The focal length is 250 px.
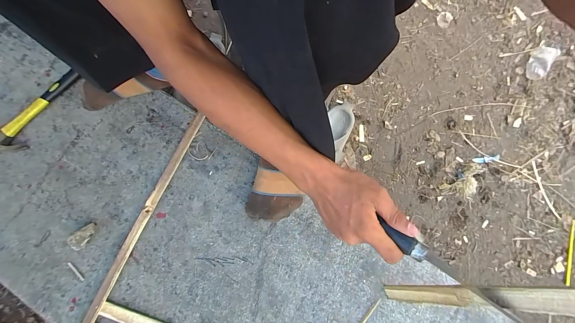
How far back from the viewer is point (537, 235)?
753 millimetres

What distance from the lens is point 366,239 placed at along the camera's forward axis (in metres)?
0.285

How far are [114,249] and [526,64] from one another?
1.299 m

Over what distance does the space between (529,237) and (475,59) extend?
1.964 feet

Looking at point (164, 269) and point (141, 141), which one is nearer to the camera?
point (164, 269)

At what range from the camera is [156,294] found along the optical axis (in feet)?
1.471

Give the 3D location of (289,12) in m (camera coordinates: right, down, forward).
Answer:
(0.001, -0.075, 0.128)

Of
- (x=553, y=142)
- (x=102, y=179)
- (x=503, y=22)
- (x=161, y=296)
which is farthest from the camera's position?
(x=503, y=22)

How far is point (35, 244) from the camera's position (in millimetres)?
472

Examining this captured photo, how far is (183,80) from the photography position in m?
0.282

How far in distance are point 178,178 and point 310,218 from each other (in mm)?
272

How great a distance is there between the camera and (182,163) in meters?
0.505

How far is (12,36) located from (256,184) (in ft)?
2.096

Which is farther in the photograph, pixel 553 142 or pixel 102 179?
pixel 553 142

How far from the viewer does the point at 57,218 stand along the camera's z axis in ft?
1.579

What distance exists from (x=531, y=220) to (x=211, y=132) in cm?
95.5

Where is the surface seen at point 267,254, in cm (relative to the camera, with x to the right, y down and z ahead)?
(-3.8, 17.3, 47.1)

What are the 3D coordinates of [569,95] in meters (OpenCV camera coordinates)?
(0.947, -0.221, 0.851)

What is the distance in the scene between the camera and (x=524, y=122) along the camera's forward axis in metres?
0.833

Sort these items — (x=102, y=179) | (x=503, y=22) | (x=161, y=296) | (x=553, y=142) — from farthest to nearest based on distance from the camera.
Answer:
(x=503, y=22)
(x=553, y=142)
(x=102, y=179)
(x=161, y=296)

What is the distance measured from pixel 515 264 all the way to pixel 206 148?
0.912 metres

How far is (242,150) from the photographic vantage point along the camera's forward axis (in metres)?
0.520
